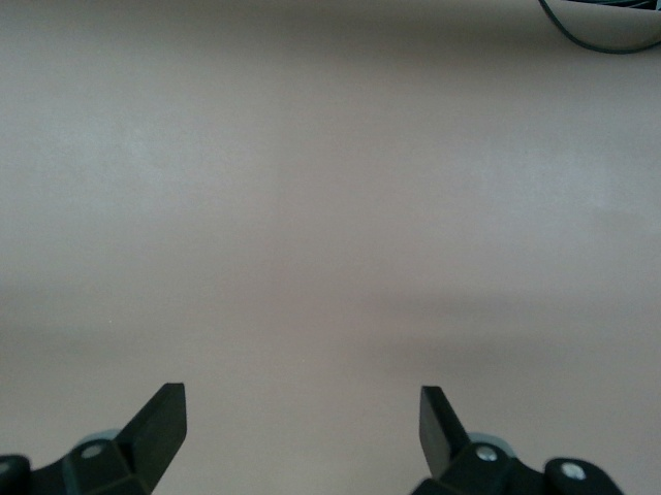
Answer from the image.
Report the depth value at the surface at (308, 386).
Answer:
58.4 centimeters.
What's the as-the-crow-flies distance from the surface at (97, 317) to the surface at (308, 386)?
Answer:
31.4 centimeters.
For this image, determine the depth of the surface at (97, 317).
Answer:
55.8 centimeters.
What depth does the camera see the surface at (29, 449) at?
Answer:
56.9 centimeters.
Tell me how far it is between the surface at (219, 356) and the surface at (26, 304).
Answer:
27.6 centimeters.
